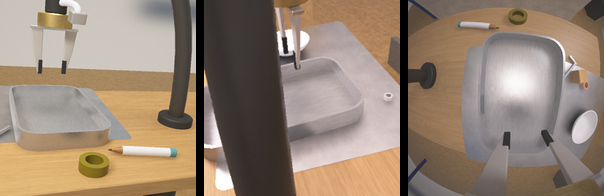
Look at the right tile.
[INFO] estimated 3D distance, the marker near column 476, row 25 to the block near column 580, row 76: 31 cm
[INFO] the block near column 580, row 76 vs point column 472, row 172 closest: The block near column 580, row 76
[INFO] camera range to the hex key near column 571, row 66: 20 cm
[INFO] the tray near column 520, row 90 camera depth: 22 cm
[INFO] the marker near column 476, row 25 depth from viewpoint: 19 cm
[INFO] the nut near column 586, row 85 camera distance: 20 cm
[INFO] the bowl near column 584, row 126 camera range: 23 cm
[INFO] point column 549, row 85 z-depth: 22 cm
